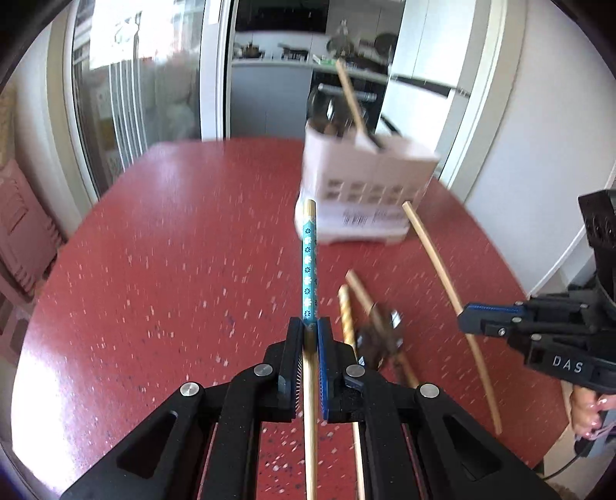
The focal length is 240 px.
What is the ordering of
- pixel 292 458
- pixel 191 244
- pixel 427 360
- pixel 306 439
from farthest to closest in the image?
1. pixel 191 244
2. pixel 427 360
3. pixel 292 458
4. pixel 306 439

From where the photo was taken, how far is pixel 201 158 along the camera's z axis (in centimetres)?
43.3

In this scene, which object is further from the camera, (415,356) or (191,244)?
(191,244)

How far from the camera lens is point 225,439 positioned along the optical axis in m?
0.046

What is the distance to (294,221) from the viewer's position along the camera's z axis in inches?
12.43

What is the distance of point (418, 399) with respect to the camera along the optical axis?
2.42 inches

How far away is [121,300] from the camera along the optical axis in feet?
0.647

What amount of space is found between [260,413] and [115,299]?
238mm

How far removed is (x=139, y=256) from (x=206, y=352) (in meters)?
0.161

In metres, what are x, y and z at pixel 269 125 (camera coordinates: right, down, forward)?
(-0.354, -1.172, 1.764)

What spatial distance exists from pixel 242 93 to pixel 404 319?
206.2cm

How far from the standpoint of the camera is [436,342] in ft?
0.707

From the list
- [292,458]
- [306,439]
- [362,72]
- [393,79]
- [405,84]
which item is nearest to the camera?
[306,439]

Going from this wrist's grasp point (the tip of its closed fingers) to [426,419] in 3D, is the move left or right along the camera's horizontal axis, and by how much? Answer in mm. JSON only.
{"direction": "right", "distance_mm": 34}

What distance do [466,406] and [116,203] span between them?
57.3cm

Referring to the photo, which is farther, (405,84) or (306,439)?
(405,84)

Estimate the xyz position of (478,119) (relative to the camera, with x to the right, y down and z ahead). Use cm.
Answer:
(39.8, -34.2, 38.0)

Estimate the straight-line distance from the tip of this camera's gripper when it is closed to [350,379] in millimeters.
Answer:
57

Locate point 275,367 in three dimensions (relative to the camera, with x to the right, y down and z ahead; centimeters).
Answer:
(-1.4, 4.0, 8.4)

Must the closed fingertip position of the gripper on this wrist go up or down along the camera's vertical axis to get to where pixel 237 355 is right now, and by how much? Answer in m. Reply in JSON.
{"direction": "down", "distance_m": 0.044}

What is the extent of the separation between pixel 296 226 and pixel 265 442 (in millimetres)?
248

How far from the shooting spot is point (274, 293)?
23.5cm

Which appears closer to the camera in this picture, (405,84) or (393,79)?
(405,84)

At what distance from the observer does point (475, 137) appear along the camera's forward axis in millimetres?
416

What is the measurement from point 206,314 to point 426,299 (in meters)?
0.239

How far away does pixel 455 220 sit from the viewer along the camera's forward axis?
0.387m

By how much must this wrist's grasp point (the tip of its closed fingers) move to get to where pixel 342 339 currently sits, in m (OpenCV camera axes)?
(0.030, 0.036, 0.078)
